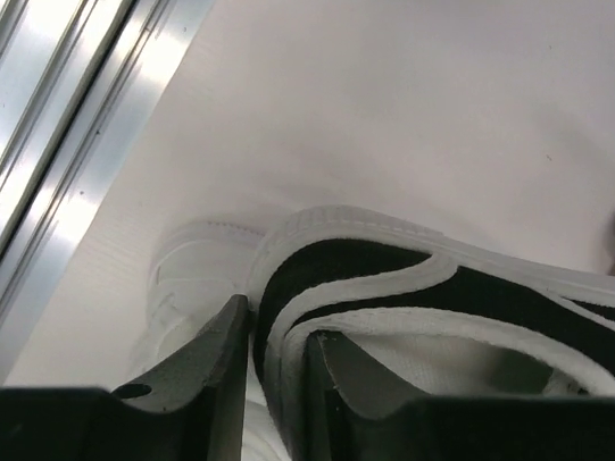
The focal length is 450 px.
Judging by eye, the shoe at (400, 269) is 12.6 centimetres from the camera.
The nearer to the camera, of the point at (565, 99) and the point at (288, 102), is the point at (288, 102).
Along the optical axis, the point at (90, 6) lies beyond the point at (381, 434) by 20.1 centimetres.
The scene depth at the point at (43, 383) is 29.8 centimetres.
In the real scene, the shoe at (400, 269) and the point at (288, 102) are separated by 19.3 centimetres, point to point.
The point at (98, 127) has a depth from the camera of 26.4 centimetres.
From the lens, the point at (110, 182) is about 27.4 centimetres away.
